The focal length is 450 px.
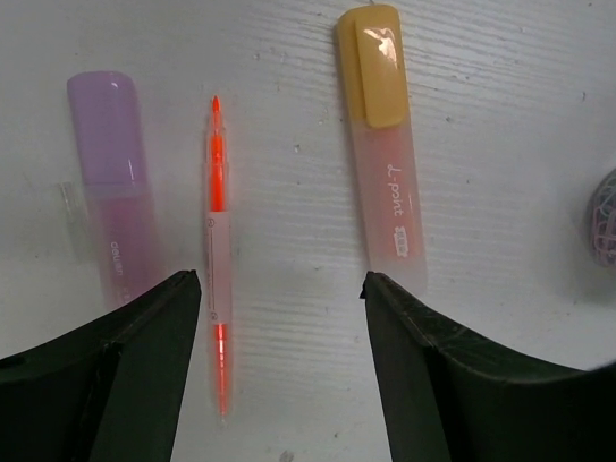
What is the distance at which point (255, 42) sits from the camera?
173mm

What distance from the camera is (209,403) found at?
20.3 centimetres

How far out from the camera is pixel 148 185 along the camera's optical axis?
0.176 m

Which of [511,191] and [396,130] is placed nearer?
[396,130]

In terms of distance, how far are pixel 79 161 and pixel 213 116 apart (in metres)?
0.057

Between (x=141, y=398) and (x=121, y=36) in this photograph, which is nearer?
(x=141, y=398)

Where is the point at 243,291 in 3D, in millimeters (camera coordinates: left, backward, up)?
(28, -193, -26)

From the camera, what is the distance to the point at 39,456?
0.197 ft

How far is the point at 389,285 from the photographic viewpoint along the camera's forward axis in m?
0.128

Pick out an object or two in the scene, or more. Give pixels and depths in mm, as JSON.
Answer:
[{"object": "thin orange pen", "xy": [218, 248], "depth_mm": 184}, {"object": "purple marker", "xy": [115, 208], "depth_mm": 168}, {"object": "tabletop", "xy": [499, 45], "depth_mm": 182}, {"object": "orange-capped marker", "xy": [382, 146], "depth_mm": 173}]

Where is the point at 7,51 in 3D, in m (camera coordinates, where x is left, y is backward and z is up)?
(0.115, -0.166, 0.069)

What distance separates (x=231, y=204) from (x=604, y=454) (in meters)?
0.160

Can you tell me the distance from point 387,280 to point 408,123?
0.071 meters

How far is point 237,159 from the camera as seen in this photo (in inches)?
7.16

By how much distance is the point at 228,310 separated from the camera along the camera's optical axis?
0.633 feet

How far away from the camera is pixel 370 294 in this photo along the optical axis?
141 mm

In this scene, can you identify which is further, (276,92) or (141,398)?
(276,92)

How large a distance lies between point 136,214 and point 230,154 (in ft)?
0.145
